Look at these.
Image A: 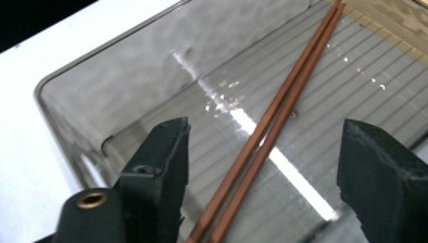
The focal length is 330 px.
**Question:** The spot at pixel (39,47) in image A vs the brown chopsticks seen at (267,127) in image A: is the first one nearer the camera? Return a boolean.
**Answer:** False

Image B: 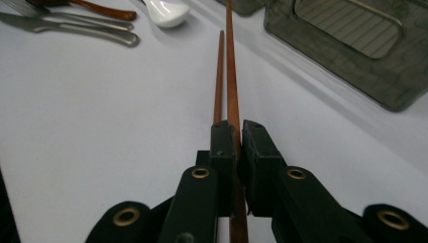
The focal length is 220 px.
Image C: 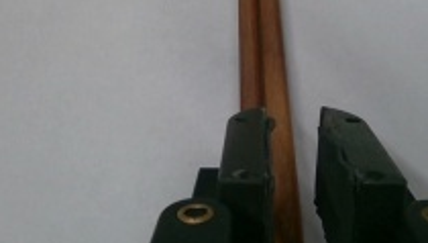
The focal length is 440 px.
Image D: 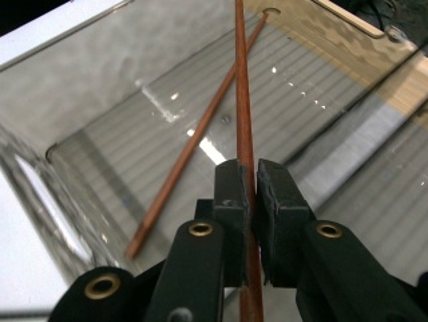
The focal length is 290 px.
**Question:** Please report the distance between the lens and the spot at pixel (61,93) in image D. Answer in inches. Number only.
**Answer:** 8.2

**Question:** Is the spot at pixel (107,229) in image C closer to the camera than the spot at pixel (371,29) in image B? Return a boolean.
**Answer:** True

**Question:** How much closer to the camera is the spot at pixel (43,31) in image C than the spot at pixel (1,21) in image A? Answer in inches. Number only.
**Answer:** 7.5

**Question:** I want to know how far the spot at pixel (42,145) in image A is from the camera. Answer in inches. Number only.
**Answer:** 10.3

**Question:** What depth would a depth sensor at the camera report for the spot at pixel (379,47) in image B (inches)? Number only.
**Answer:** 8.1

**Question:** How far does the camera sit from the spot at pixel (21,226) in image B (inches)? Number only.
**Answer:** 5.9

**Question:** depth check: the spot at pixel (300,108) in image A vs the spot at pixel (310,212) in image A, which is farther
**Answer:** spot at pixel (300,108) in image A

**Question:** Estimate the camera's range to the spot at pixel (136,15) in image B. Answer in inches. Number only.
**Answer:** 10.4

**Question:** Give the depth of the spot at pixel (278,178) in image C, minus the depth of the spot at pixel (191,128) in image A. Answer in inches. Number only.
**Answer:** -5.6

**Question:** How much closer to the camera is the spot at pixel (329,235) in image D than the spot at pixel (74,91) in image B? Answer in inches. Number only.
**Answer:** 5.8

